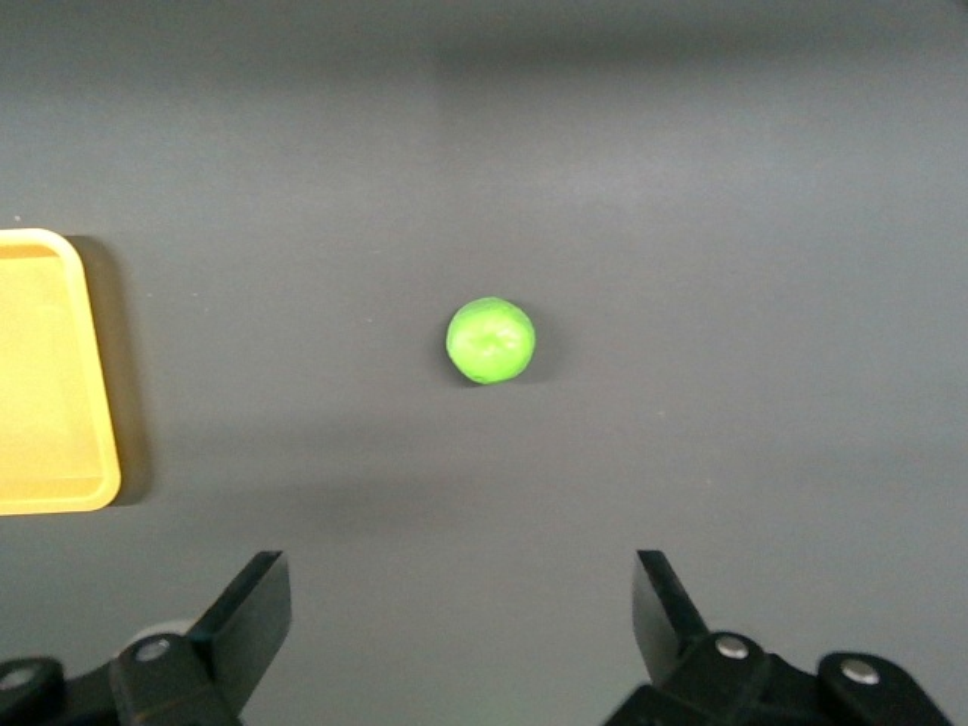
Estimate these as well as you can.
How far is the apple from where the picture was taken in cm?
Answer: 47.6
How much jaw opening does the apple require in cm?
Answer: 7.3
